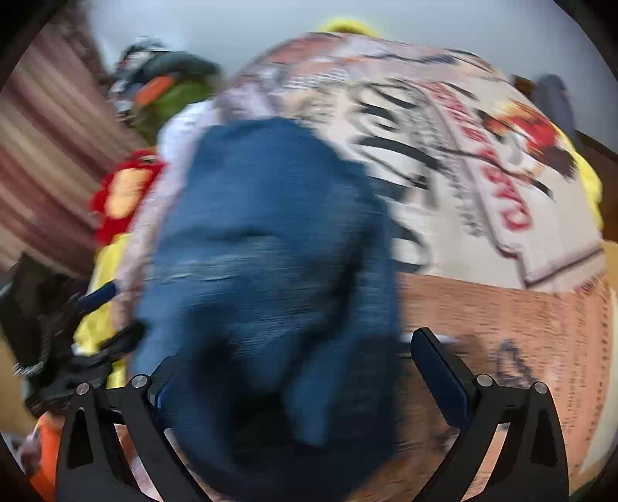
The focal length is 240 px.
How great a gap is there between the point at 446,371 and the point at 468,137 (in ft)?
0.762

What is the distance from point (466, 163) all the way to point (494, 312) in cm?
13.8

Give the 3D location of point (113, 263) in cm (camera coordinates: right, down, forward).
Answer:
(-40.6, 0.6, 36.4)

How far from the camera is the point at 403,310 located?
16.2cm

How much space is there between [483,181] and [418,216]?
0.081m

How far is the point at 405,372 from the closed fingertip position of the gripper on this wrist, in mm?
76

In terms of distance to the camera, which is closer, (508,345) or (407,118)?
(508,345)

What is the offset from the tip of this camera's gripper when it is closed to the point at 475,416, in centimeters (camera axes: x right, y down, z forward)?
(4.7, 1.0, -8.3)

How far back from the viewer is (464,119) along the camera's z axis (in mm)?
193

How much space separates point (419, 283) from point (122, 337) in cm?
23.2

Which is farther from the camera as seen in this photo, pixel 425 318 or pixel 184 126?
pixel 184 126

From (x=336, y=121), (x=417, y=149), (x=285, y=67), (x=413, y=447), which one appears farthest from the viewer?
(x=285, y=67)

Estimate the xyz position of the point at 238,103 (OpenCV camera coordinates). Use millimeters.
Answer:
(-162, -348, 425)

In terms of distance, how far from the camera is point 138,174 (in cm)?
48.6

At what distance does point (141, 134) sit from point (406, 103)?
1.799m

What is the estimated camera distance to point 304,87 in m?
0.352

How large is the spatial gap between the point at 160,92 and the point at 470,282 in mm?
1641

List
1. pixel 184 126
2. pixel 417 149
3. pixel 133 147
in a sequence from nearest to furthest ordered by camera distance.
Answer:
pixel 417 149 < pixel 184 126 < pixel 133 147

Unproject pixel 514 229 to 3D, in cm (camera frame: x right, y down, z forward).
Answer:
(17.6, -2.7, 14.9)

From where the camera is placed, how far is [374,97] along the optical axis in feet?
0.743

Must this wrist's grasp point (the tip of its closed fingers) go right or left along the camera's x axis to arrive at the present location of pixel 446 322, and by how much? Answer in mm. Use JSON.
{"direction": "right", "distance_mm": 97}

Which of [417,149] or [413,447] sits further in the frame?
[417,149]

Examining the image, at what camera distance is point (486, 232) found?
15.7 centimetres

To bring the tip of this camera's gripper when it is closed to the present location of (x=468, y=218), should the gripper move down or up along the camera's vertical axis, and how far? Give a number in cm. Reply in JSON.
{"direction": "up", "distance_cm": 7.2}

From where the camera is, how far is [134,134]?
3.811ft

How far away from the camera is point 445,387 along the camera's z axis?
7.0 cm

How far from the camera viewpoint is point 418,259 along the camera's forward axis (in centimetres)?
16.8
